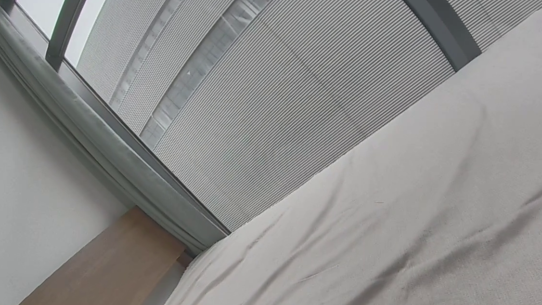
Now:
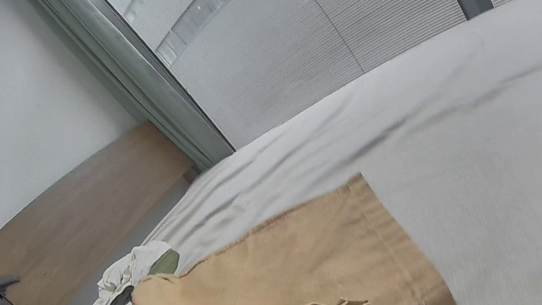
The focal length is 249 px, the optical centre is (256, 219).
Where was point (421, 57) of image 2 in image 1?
[414, 130]
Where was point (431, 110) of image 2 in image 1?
[438, 244]
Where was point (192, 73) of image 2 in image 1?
[178, 156]
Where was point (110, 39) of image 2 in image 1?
[92, 126]
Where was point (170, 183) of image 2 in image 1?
[163, 272]
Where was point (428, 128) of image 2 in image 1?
[436, 283]
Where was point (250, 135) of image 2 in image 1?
[241, 214]
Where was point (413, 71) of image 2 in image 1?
[408, 155]
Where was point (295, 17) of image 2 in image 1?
[274, 92]
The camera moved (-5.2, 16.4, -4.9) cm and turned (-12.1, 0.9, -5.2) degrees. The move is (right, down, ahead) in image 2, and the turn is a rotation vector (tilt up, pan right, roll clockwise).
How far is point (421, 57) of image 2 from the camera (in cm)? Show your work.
In image 1: (414, 130)
Lens distortion: too large to triangulate
Estimated depth: about 56.3 cm
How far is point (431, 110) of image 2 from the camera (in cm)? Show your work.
In image 1: (438, 244)
Lens distortion: too large to triangulate
Estimated depth: about 32.1 cm
